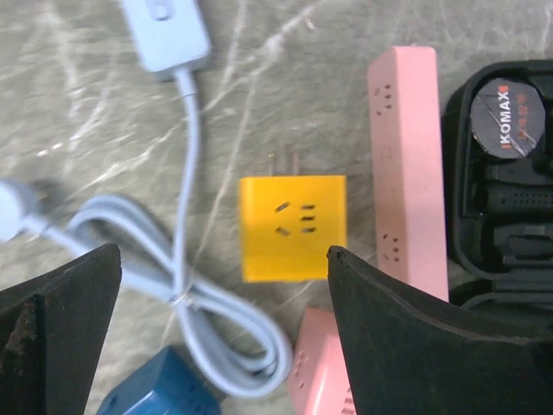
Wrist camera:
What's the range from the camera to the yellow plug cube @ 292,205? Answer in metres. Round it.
About 0.21 metres

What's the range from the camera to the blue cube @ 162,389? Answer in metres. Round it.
About 0.21 metres

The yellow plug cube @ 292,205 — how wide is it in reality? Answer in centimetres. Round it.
About 6 centimetres

